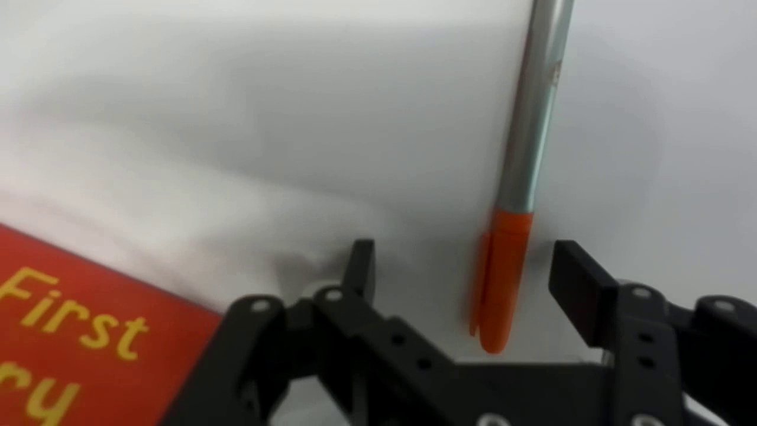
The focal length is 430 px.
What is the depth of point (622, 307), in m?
0.11
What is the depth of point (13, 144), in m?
0.14
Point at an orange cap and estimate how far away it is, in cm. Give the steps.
Position in the image: (503, 247)
Edges: (475, 276), (518, 284)
Size in the image = sqrt((518 - 475)**2 + (284 - 276)**2) = 44 px
Actual size ~ 1.6 cm
Depth = focal length * actual size / size in the image = 430 * 1.6 / 44 = 15.6 cm
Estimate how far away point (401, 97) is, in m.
0.14
